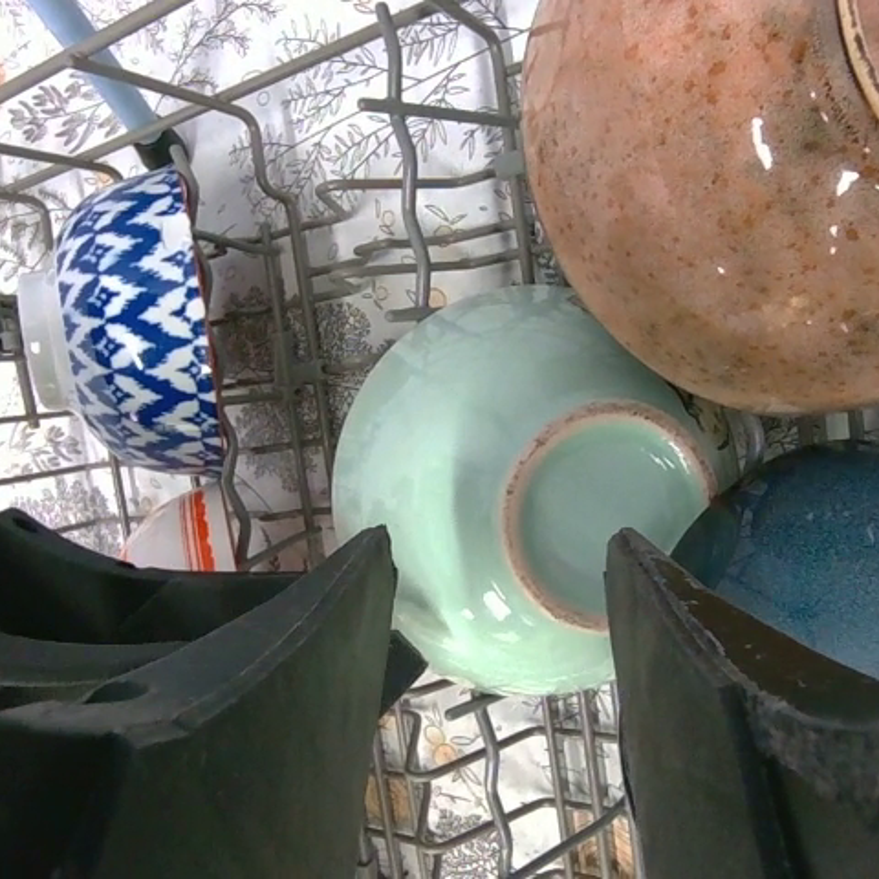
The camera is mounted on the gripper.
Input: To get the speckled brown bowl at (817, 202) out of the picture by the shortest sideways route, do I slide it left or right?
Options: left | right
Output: right
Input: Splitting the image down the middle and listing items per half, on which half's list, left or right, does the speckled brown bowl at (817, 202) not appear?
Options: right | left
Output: left
